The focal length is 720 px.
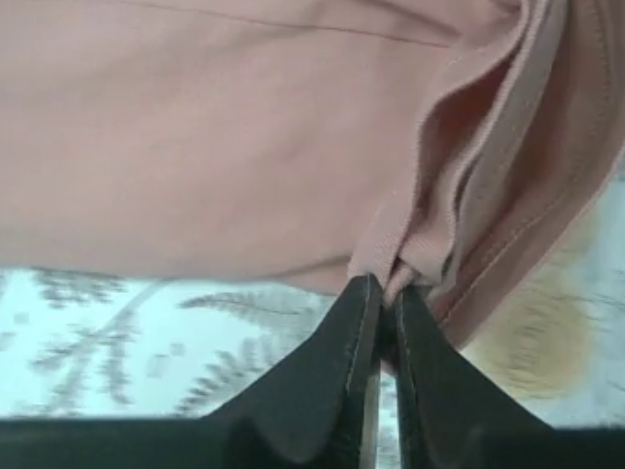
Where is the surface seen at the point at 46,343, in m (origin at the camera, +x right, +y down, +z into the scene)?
(-0.094, 0.038, 0.269)

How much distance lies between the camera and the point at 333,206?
247 millimetres

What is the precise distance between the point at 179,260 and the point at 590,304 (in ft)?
0.463

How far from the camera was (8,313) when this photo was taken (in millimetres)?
272

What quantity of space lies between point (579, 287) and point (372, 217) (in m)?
0.073

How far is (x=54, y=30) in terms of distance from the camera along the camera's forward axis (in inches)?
10.39

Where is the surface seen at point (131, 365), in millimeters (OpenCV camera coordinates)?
(-63, 46, 262)

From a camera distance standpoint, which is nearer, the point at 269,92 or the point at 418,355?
the point at 418,355

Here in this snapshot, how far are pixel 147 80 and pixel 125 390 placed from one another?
109 mm

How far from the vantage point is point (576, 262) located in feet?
0.759

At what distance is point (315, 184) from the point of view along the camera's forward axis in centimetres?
24.8

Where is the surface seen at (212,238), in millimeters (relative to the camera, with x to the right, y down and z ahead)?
(-34, 1, 256)

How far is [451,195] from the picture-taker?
0.147m

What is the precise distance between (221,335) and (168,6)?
0.114 metres

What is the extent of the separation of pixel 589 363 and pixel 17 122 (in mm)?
217

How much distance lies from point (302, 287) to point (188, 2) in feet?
0.343

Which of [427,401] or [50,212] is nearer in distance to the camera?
[427,401]

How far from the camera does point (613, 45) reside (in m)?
0.170

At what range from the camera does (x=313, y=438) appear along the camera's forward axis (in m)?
0.073

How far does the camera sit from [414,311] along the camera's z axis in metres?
0.122

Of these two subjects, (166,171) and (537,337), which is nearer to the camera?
(537,337)

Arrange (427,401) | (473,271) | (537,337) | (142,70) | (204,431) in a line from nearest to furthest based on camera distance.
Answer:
(204,431)
(427,401)
(473,271)
(537,337)
(142,70)

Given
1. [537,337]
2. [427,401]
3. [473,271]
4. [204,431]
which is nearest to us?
[204,431]
